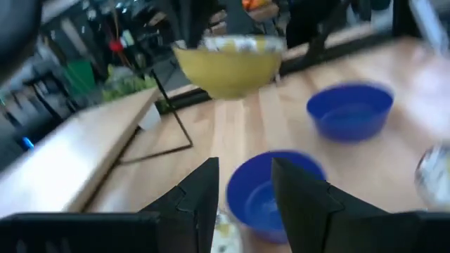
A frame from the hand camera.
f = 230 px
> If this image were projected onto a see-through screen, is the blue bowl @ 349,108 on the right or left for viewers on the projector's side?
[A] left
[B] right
B
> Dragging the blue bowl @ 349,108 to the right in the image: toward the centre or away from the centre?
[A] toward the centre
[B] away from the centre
B
